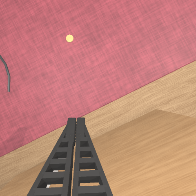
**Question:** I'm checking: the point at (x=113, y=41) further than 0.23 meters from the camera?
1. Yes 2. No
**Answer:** 1.

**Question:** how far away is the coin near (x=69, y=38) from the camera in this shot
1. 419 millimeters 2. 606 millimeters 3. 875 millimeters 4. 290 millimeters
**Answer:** 4.

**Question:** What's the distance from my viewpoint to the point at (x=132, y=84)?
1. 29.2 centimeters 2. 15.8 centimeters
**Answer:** 1.

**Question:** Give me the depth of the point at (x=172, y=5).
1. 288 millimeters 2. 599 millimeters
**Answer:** 1.

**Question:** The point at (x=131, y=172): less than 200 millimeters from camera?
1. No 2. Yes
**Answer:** 1.

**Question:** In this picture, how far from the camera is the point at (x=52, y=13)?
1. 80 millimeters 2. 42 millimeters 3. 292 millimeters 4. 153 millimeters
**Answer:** 3.

